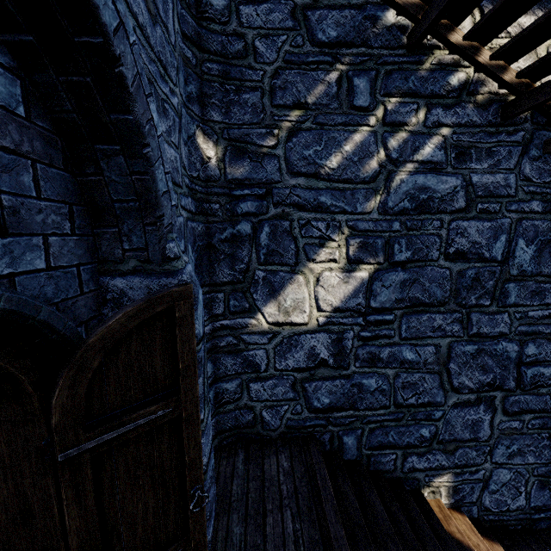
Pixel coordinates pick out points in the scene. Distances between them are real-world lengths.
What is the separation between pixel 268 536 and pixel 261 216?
3444 millimetres

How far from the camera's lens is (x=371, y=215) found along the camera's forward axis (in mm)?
3621

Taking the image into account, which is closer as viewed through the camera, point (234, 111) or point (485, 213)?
point (234, 111)

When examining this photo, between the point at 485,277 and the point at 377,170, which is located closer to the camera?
the point at 377,170

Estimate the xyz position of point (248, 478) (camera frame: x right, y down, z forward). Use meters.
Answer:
(-0.33, 2.49, 3.38)

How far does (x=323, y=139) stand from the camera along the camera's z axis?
3.45 m

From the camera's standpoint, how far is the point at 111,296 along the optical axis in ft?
6.49

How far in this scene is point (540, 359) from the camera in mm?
4090

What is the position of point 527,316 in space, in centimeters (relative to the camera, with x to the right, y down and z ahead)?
(363, 59, 397)

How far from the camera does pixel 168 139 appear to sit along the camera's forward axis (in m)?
2.32

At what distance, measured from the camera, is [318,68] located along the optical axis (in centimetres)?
332

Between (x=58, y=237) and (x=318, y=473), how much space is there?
144 inches

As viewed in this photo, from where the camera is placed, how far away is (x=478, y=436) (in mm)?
4227

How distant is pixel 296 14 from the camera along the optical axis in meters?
3.22

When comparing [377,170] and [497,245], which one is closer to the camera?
[377,170]

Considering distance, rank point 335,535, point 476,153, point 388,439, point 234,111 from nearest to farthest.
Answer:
point 335,535 → point 234,111 → point 476,153 → point 388,439

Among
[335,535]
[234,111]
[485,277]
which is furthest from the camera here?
[485,277]

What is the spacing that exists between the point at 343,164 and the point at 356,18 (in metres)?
1.66

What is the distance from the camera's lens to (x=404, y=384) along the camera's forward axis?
4.02 metres

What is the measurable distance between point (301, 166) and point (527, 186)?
3052mm

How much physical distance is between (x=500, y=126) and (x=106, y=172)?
4542 millimetres

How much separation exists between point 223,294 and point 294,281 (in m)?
0.95

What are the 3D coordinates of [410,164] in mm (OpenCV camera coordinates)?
(1738, -1438, 3553)
